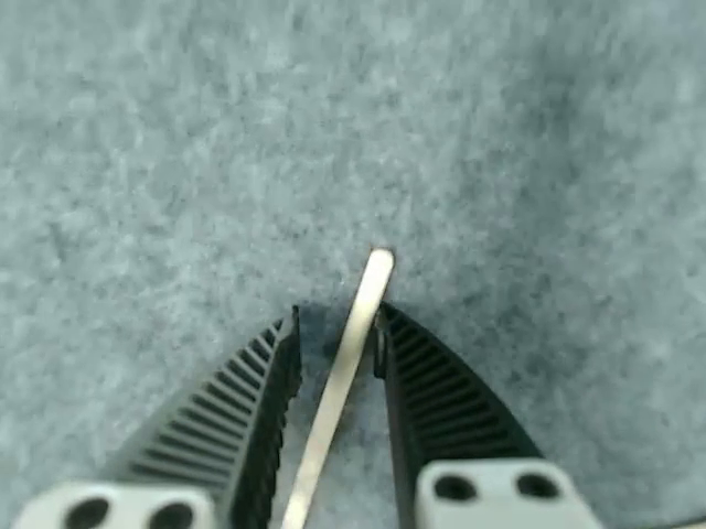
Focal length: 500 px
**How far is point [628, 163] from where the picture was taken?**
Approximately 112 millimeters.

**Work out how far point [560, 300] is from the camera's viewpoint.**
Approximately 120 millimeters.

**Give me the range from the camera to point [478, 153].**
Approximately 110 millimeters.

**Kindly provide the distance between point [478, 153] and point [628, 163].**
Approximately 34 millimeters.

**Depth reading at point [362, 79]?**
Approximately 105 millimeters.

